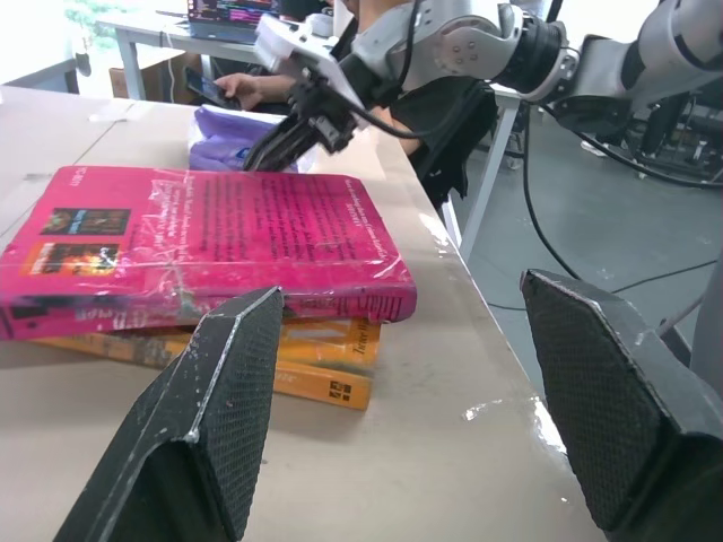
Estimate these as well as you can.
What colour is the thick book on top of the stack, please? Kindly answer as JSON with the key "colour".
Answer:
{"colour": "pink"}
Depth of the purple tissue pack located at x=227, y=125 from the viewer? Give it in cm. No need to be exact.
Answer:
Roughly 49 cm.
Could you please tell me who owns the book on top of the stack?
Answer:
I'm afraid I can't tell from the photo who owns that book.
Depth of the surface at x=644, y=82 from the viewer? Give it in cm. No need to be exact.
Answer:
Roughly 33 cm.
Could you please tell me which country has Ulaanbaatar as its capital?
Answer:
Mongolia.
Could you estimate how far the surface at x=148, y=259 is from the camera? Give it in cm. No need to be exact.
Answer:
Roughly 26 cm.
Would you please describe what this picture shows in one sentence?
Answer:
A stack of books lies on a table between two dark gripper fingers, with a robot arm reaching over from behind and a person holding a phone in the background.
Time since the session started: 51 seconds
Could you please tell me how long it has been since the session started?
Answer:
51 seconds.
